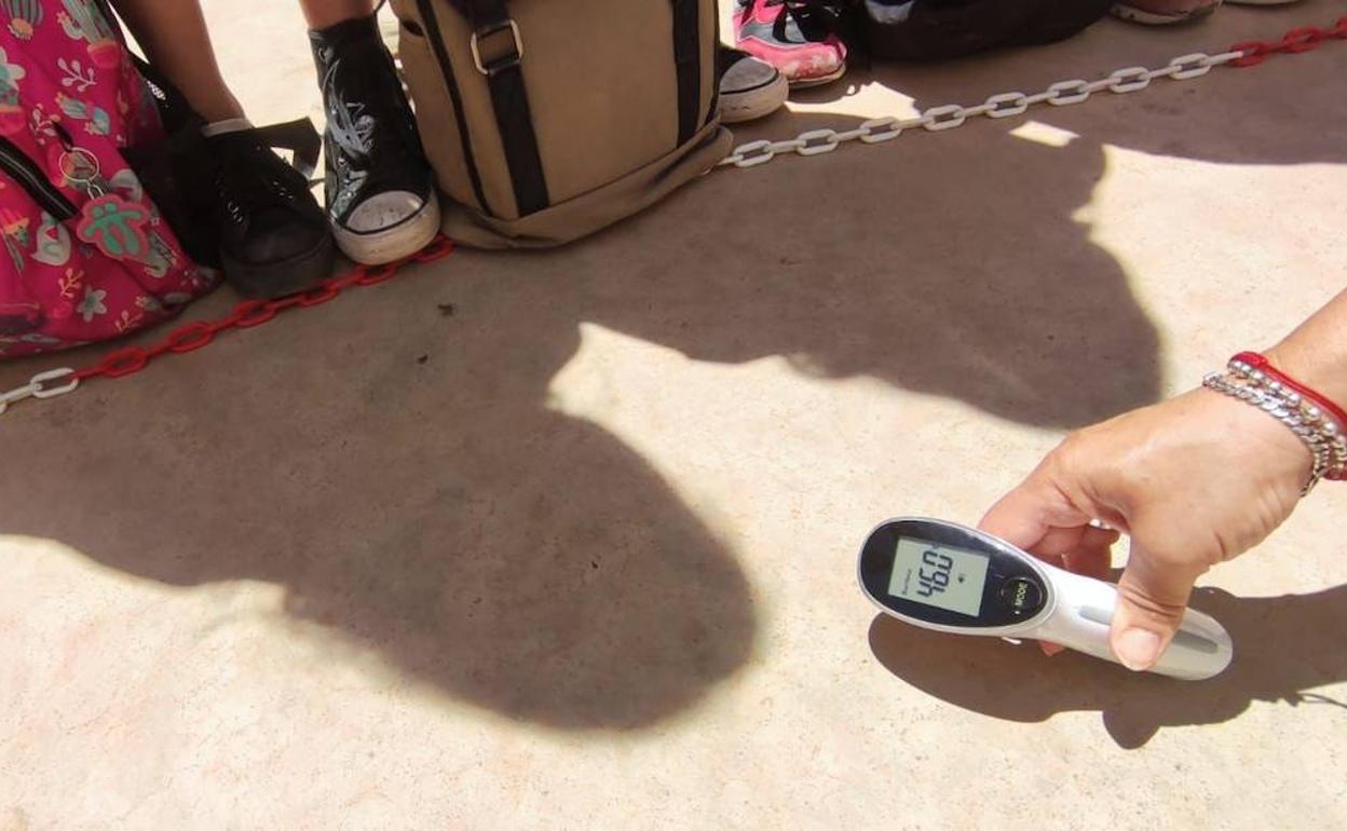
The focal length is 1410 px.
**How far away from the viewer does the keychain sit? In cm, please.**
106.2

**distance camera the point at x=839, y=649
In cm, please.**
90.1

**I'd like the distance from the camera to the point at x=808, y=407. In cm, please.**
103.8

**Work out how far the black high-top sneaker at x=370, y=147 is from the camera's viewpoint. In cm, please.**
118.4

